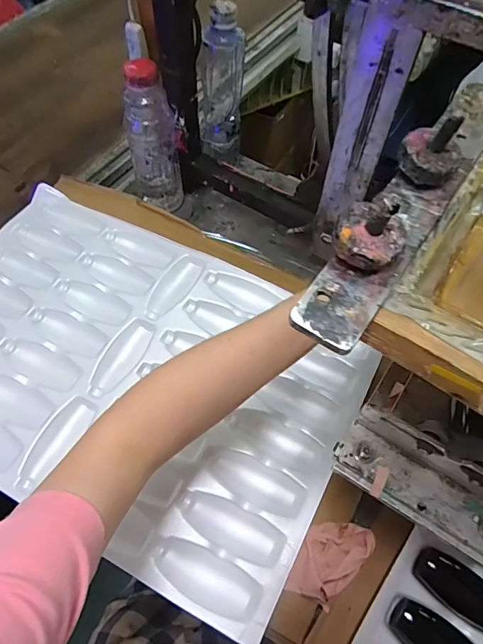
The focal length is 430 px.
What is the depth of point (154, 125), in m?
0.540
